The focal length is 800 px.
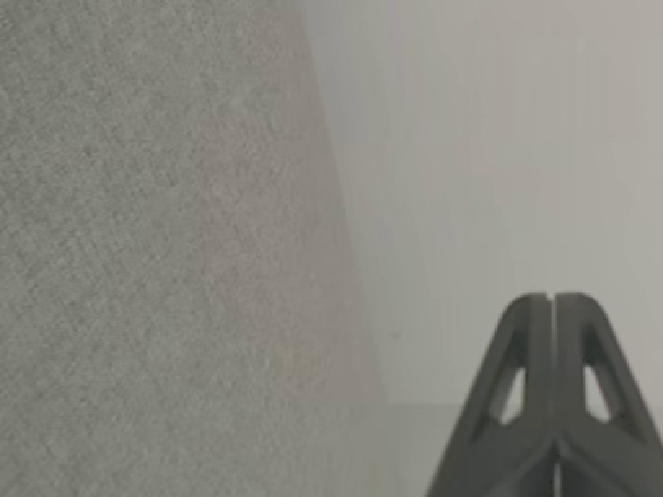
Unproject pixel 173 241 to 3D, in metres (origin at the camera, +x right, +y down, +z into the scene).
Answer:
(-0.048, -0.003, 0.278)

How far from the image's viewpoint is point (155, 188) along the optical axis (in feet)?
0.882

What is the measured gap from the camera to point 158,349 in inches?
10.72

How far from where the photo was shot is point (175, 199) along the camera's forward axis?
0.918 ft

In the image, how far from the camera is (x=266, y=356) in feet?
1.138

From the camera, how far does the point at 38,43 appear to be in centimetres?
22.0

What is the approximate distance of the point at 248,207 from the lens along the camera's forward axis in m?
0.331

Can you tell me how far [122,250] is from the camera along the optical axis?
253mm

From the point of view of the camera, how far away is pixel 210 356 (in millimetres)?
304

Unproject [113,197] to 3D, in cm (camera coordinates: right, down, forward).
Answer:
(-5.9, -1.5, 24.9)

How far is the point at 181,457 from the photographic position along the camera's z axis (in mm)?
286

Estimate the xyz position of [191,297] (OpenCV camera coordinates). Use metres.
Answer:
(-0.044, 0.016, 0.290)
